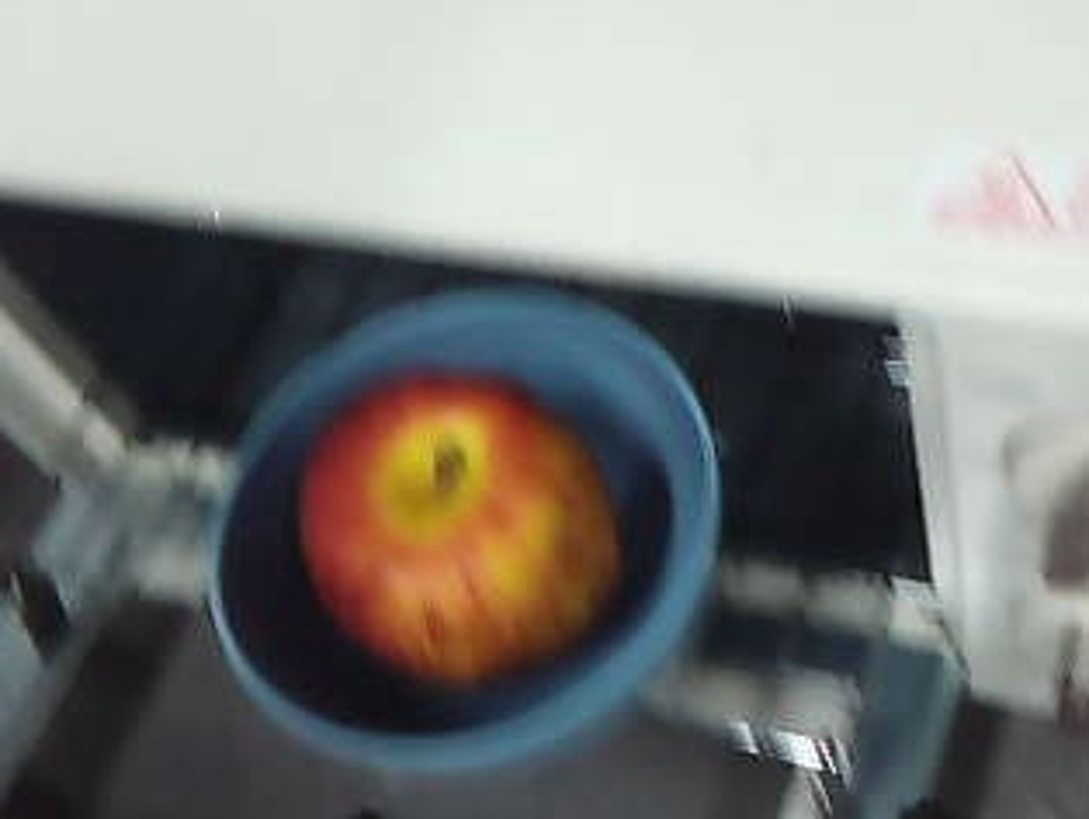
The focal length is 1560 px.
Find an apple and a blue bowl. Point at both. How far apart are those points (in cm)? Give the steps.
Apple: pixel (459, 532), depth: about 35.0 cm
Blue bowl: pixel (584, 359), depth: about 36.7 cm
Difference across the image: about 4.9 cm
Depth difference = 36.7 - 35.0 = 1.7 cm
Distance = sqrt(difference across the image^2 + depth difference^2) = sqrt(4.9^2 + 1.7^2) = 5.2 cm
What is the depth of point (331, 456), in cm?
36.6
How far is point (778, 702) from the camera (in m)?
0.43
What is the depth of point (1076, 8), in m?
0.30
